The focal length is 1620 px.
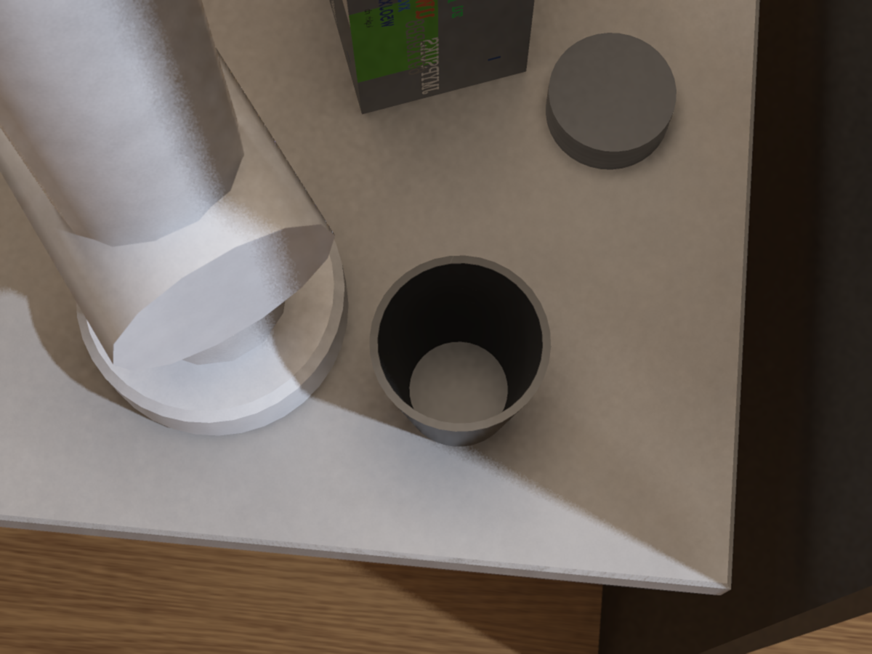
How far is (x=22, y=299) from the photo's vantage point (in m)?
0.691

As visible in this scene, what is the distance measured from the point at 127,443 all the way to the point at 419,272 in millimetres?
157

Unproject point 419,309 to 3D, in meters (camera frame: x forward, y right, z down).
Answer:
(0.635, -0.006, -0.007)

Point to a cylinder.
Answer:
(610, 100)

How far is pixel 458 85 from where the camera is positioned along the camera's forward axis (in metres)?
0.709

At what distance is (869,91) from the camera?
59.2cm

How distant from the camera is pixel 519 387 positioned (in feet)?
2.102

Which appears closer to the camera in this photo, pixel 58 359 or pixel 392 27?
pixel 392 27

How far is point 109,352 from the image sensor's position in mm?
521

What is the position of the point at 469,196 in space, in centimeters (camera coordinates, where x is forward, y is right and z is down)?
(70.2, 1.4, -5.6)

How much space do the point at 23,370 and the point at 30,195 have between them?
0.181 meters

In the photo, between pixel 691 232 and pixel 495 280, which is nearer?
pixel 495 280

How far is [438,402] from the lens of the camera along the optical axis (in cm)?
67.4

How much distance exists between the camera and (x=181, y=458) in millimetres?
673

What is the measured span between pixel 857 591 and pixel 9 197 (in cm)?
39.1

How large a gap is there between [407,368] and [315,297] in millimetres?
48

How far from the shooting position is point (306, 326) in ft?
2.136

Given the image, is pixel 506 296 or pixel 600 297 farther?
pixel 600 297
